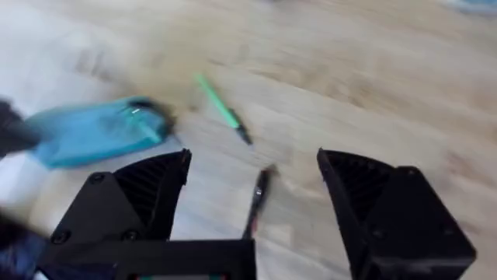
**Question:** Need to know how long the bag near x=92, y=133 is before moving on.
1: 39 centimeters
2: 18 centimeters
3: 4 centimeters
4: 9 centimeters
**Answer:** 2

**Question:** Depth estimate for the bag near x=92, y=133, please.
1: 63 centimeters
2: 40 centimeters
**Answer:** 2

